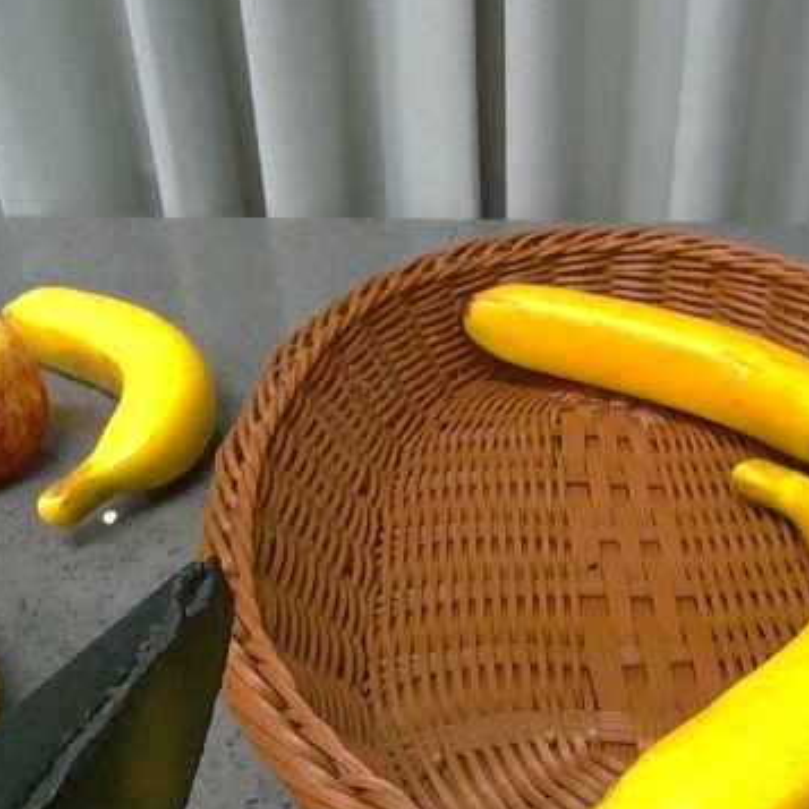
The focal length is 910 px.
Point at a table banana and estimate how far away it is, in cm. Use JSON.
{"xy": [678, 361], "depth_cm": 37.2}
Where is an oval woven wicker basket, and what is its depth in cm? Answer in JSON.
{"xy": [501, 572], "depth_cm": 31.2}
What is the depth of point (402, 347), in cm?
38.7
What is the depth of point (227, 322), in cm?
50.0
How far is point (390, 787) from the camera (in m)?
0.179
